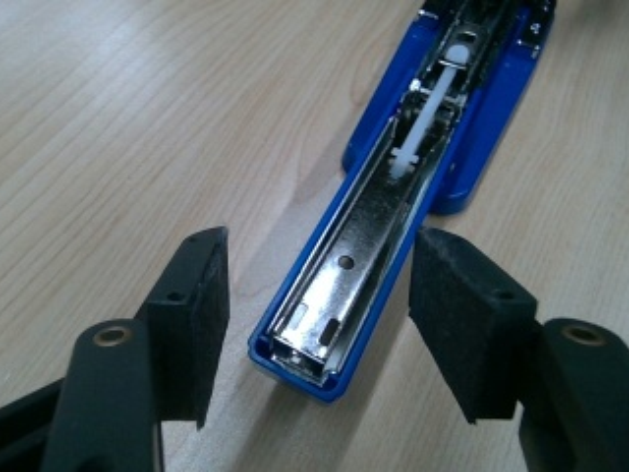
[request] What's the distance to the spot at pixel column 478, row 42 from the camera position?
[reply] approx. 16.3 cm
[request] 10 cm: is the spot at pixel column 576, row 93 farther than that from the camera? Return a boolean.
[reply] true
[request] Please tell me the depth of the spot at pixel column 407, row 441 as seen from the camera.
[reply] approx. 12.5 cm
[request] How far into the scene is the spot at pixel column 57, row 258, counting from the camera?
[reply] approx. 14.8 cm
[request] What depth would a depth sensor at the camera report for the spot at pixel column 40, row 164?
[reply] approx. 16.8 cm
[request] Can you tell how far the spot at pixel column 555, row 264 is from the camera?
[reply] approx. 15.4 cm
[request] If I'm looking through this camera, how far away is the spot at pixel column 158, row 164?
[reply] approx. 17.0 cm
